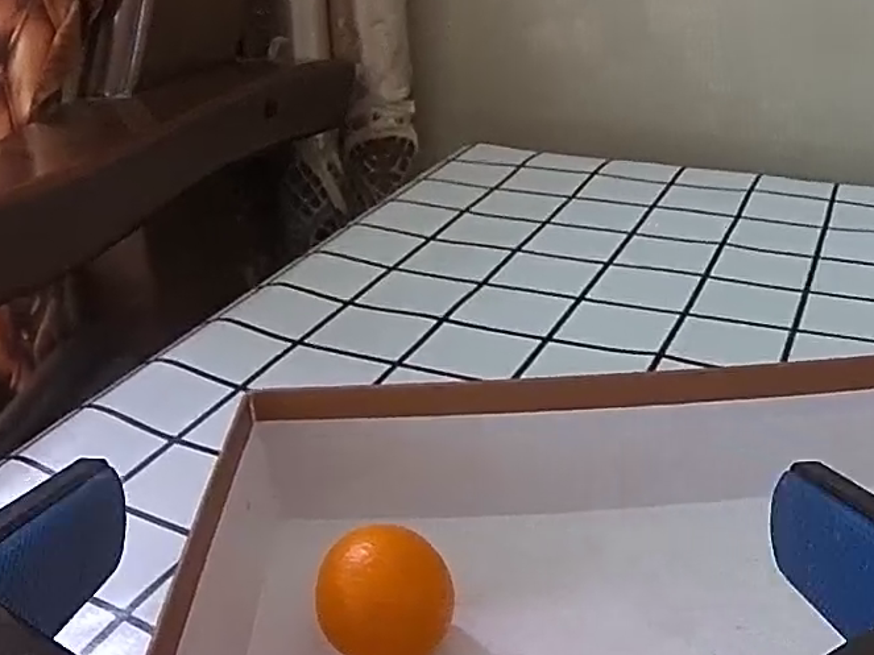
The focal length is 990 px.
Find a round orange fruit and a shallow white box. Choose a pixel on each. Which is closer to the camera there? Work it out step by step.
Round orange fruit: pixel (382, 591), depth ≈ 22.2 cm
Shallow white box: pixel (595, 519), depth ≈ 28.1 cm
Compare the depths: 22.2 < 28.1
Answer: round orange fruit
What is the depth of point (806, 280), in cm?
43.5
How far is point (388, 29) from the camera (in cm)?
65.8
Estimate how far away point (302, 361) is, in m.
0.390
